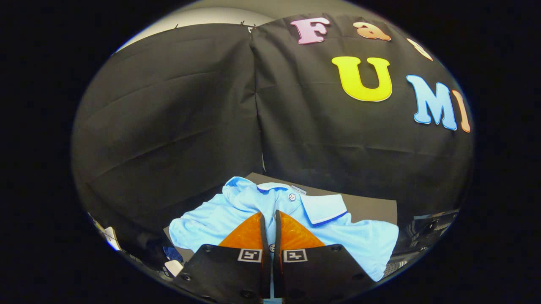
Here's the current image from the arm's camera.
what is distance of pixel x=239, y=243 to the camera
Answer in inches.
Approximately 3.1 in.

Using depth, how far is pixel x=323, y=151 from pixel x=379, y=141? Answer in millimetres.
Approximately 334 mm.

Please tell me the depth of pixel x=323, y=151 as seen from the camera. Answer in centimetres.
Approximately 75.8 cm.

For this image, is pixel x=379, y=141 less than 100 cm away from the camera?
Yes.

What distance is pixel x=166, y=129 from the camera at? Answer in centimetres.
Approximately 48.6 cm.

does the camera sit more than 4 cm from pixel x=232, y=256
Yes.

